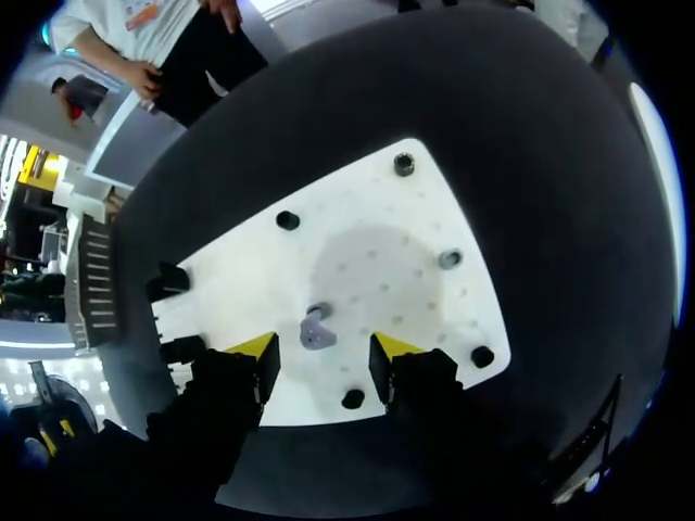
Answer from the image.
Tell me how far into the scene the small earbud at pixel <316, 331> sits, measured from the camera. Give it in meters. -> 0.108 meters
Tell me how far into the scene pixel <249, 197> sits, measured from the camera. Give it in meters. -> 0.170 meters
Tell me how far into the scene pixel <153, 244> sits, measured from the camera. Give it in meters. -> 0.213 meters
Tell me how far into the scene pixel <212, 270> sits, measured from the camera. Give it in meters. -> 0.168 meters
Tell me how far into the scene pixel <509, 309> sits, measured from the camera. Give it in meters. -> 0.104 meters
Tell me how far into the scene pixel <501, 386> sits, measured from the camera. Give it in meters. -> 0.098 meters
